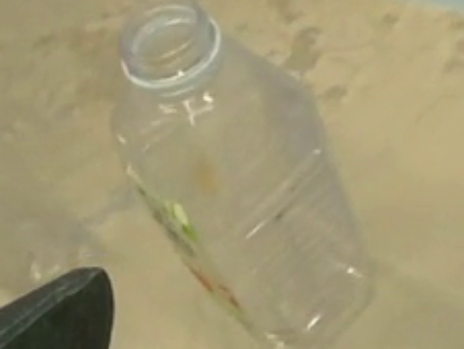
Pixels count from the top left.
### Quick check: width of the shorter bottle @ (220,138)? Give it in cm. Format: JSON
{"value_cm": 8.3}

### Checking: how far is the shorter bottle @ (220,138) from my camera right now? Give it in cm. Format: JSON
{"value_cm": 32.7}

